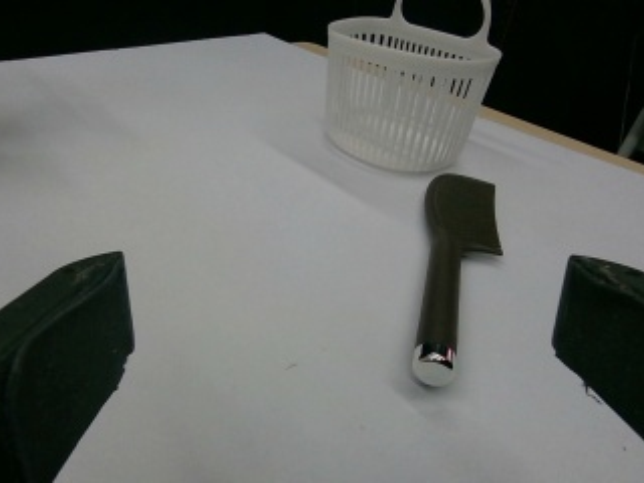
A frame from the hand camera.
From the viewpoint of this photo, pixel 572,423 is 20 centimetres away.
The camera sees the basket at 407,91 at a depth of 32 centimetres.
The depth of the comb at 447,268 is 25 centimetres.
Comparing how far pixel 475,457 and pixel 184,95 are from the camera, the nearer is pixel 475,457.
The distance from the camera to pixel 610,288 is 8 centimetres.
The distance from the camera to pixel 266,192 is 32 centimetres.
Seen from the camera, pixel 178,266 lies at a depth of 25 centimetres.
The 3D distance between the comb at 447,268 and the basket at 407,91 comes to 14 centimetres.
